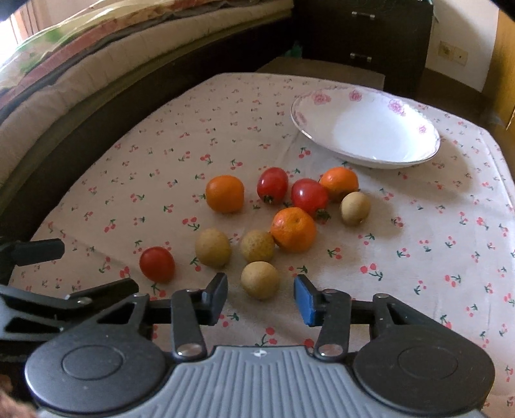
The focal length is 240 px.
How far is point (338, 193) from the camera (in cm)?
19.8
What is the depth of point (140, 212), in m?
0.227
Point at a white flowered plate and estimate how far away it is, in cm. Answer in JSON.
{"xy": [367, 125], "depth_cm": 27.6}
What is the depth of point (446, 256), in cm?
16.5
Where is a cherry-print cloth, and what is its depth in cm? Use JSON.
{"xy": [435, 244], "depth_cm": 17.4}
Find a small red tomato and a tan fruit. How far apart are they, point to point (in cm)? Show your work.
Small red tomato: at (272, 183), depth: about 20.5 cm
Tan fruit: at (260, 276), depth: about 15.6 cm
Gap in the image plane: about 7.0 cm
Depth gap = 20.5 - 15.6 = 4.9 cm
Distance = sqrt(gap in the image plane^2 + depth gap^2) = sqrt(7.0^2 + 4.9^2) = 8.5 cm
